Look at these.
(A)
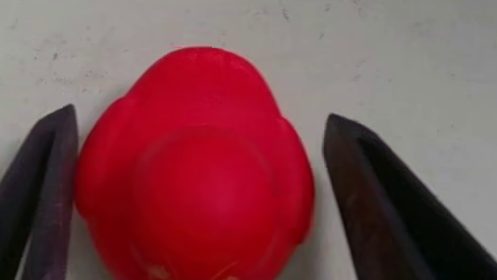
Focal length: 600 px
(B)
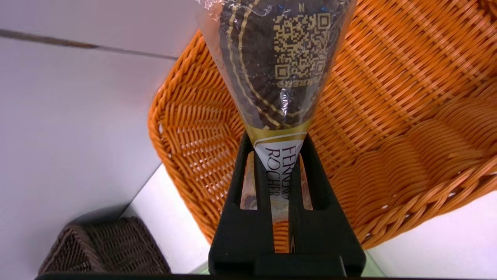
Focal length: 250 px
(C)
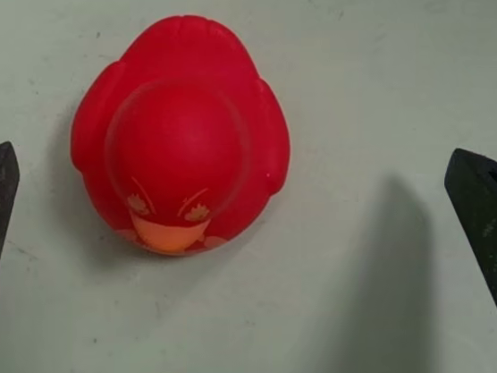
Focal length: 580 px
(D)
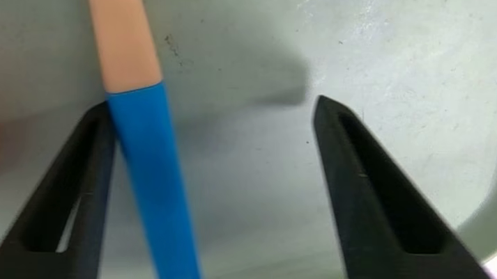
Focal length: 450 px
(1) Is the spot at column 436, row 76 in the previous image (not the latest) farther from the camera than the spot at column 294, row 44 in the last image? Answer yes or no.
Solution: yes
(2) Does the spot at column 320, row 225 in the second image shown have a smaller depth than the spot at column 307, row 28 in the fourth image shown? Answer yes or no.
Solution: yes
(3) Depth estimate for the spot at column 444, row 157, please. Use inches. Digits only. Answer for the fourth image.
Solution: 6.4
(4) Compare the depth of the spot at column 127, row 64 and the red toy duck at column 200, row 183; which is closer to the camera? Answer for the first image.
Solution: red toy duck at column 200, row 183
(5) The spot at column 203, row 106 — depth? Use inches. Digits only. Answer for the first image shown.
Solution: 4.7
